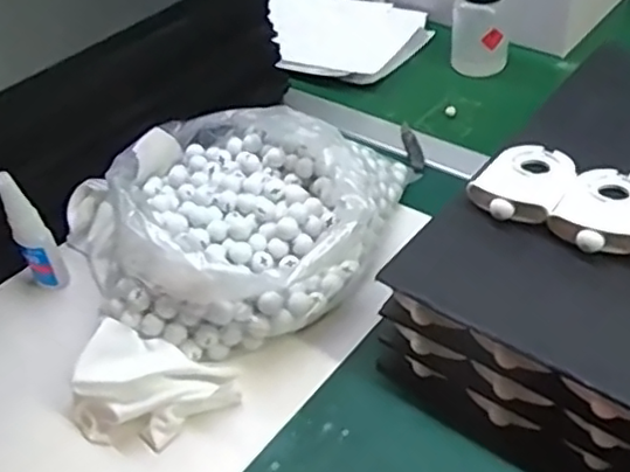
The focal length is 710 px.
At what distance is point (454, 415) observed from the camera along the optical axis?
461 mm

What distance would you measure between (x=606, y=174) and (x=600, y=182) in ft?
0.033

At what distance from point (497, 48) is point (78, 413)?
1.881 feet

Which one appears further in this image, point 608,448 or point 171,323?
point 171,323

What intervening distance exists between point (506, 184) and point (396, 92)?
343mm

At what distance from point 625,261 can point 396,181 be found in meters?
0.231

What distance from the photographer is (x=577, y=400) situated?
15.97 inches

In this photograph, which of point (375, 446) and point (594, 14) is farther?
point (594, 14)

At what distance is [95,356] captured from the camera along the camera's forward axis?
0.471 meters

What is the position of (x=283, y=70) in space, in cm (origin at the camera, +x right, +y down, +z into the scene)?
(-3.5, -18.3, 78.3)

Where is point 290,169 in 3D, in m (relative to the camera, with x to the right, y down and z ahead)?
(-0.021, -0.056, 0.599)

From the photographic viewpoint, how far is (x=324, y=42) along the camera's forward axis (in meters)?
0.816

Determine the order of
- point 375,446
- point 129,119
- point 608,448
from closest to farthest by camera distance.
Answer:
point 608,448 → point 375,446 → point 129,119

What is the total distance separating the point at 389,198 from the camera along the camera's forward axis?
59.5cm

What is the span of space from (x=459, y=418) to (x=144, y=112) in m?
0.398

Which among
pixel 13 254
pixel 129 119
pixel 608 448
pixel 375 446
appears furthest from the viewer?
pixel 129 119

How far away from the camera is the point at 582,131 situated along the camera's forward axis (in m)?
0.556

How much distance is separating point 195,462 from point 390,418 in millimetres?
232

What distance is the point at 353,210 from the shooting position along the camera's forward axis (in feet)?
1.619

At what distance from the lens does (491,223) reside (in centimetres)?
47.3

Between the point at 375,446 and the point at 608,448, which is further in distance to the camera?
the point at 375,446

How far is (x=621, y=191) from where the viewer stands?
1.571 feet

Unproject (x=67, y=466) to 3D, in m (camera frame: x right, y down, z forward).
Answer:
(-0.203, 0.190, 0.588)
